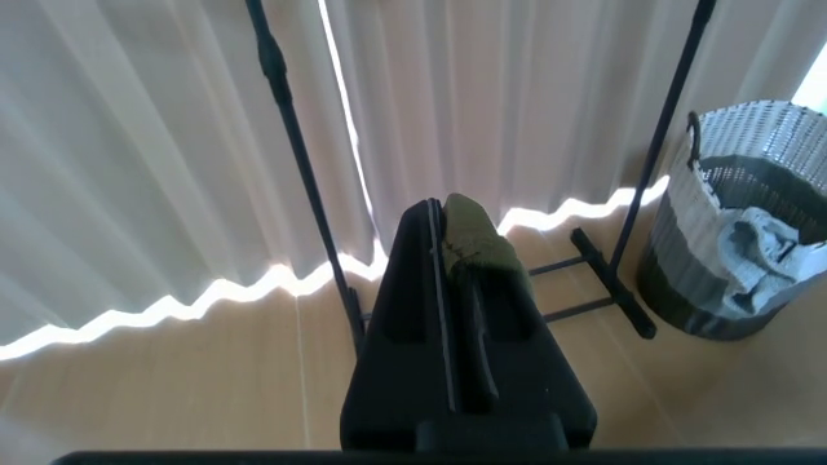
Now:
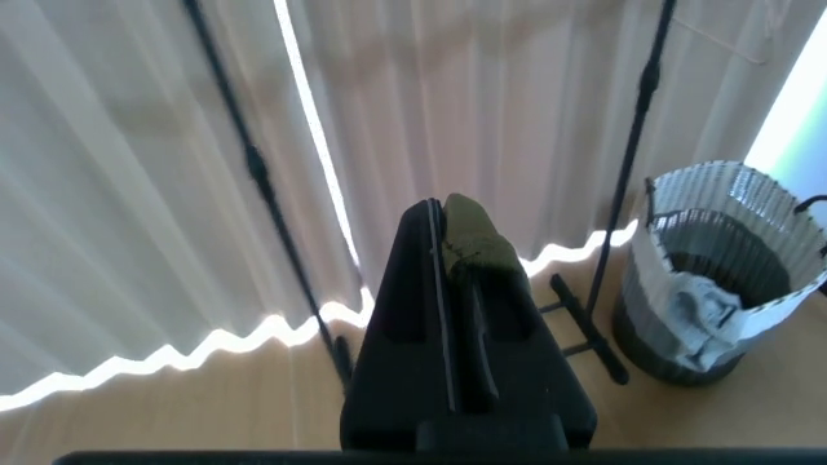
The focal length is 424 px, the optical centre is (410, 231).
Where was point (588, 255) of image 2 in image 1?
[611, 212]
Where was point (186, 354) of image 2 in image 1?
[188, 304]
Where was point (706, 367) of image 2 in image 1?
[756, 309]
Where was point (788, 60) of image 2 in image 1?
out of view
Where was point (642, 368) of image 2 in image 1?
[670, 322]
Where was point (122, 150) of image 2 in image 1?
[117, 64]
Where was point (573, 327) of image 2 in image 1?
[595, 282]
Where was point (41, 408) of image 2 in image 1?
[34, 361]
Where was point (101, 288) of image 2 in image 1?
[96, 229]
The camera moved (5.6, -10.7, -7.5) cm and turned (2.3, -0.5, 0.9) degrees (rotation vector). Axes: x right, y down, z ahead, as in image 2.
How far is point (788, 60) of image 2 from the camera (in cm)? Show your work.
In image 1: out of view, so can't triangulate
Estimated depth ≈ 119.1 cm
